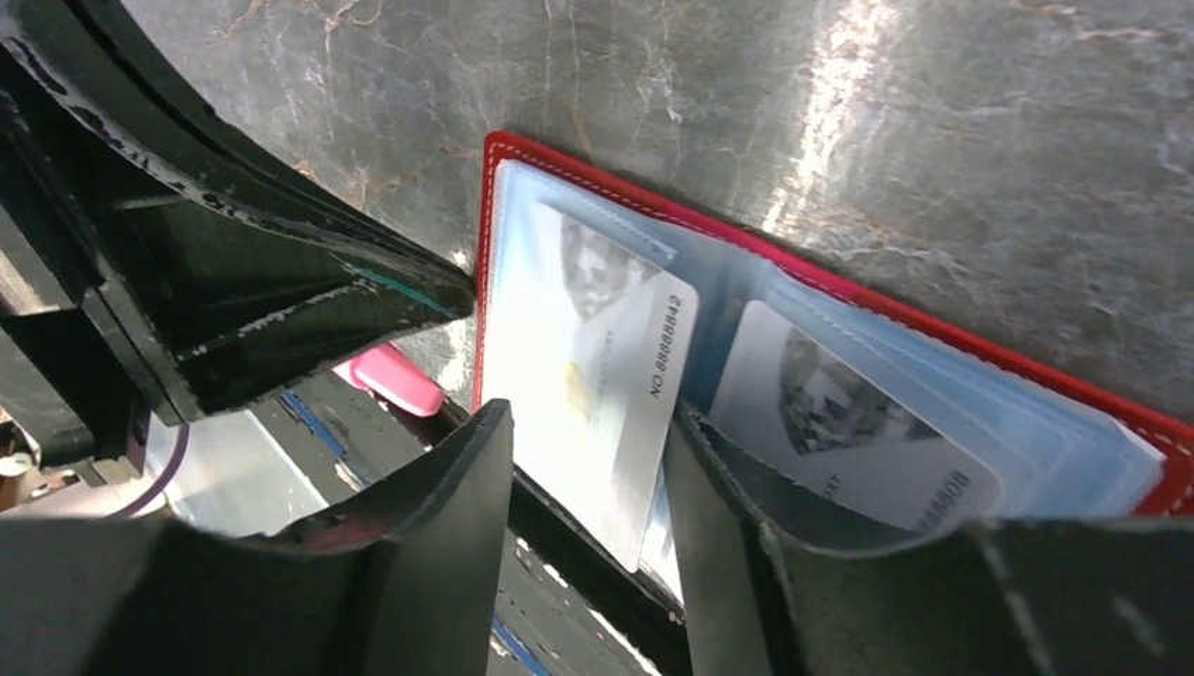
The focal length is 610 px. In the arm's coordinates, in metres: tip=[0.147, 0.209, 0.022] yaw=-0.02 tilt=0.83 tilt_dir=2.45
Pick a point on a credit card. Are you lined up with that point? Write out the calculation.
Credit card: pixel (607, 369)
Where the gripper would land, going straight down: (598, 405)
Offset right in the picture: about 0.003 m
Offset up in the picture: about 0.010 m
Picture right, in the arm's axes = (cos(yaw), sin(yaw)) = (cos(-0.02), sin(-0.02)) = (1.000, -0.020)
Picture up, in the arm's axes = (-sin(yaw), cos(yaw)) = (0.020, 1.000)
Move = offset right * picture right + offset up * picture up = 0.003 * (1.000, -0.020) + 0.010 * (0.020, 1.000) = (0.003, 0.010) m
Goal = tip + move = (0.147, 0.209) + (0.003, 0.010) = (0.150, 0.219) m
Distance to move = sqrt(0.003^2 + 0.010^2) = 0.010 m
Lined up (within 0.02 m)? 0.010 < 0.02, so yes
